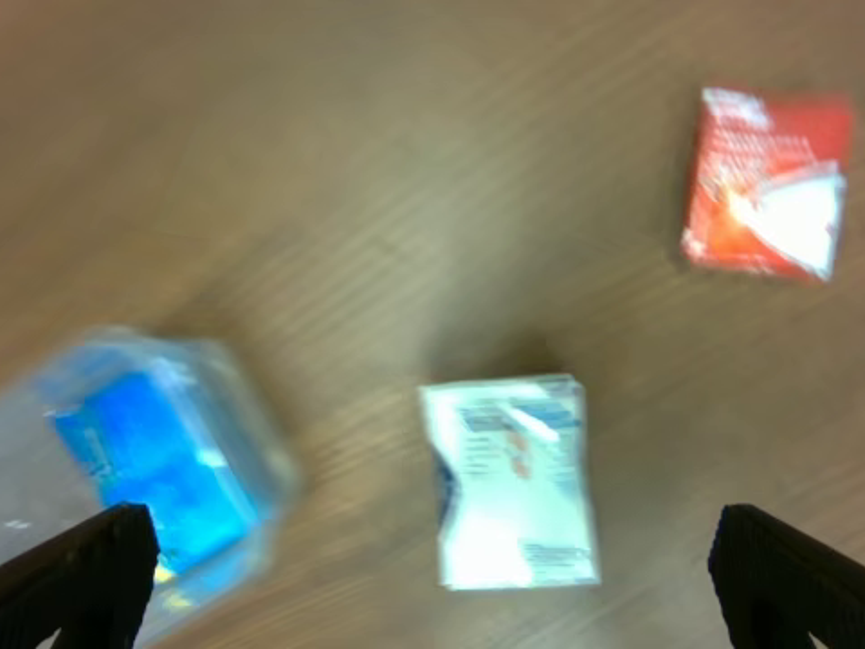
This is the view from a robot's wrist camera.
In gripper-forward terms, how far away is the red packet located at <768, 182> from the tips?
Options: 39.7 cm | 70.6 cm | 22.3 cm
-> 22.3 cm
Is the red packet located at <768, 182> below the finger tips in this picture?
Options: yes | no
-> no
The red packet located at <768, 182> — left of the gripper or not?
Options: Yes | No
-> No
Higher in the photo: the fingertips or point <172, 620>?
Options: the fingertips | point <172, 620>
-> the fingertips
